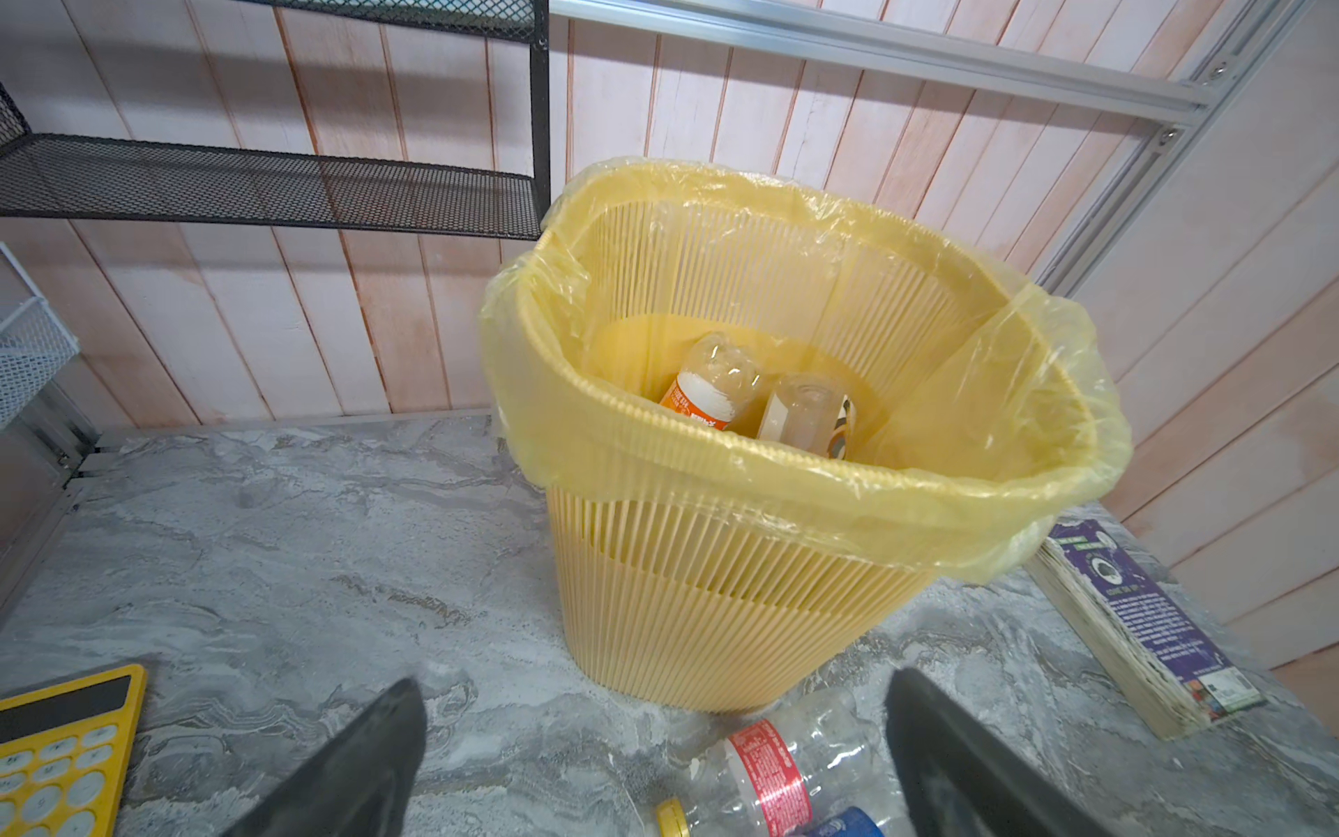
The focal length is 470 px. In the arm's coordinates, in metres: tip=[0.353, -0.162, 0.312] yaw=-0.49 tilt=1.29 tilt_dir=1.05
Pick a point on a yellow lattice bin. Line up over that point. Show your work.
Yellow lattice bin: pixel (736, 550)
Going straight down, the gripper lands: below the picture
Error right in the picture ~ 0.043 m
Error up in the picture ~ 0.076 m
Picture right, in the arm's axes = (cos(yaw), sin(yaw)) = (cos(-0.49), sin(-0.49)) = (0.882, -0.471)
Picture up, in the arm's axes = (-sin(yaw), cos(yaw)) = (0.471, 0.882)
Move = error right * picture right + error up * picture up = 0.043 * (0.882, -0.471) + 0.076 * (0.471, 0.882) = (0.074, 0.047) m
Goal = tip + move = (0.353, -0.162) + (0.074, 0.047) = (0.427, -0.115) m
Distance to move = sqrt(0.074**2 + 0.047**2) = 0.088 m
Lined up to begin with (within 0.02 m)? 0.088 >= 0.02, so no
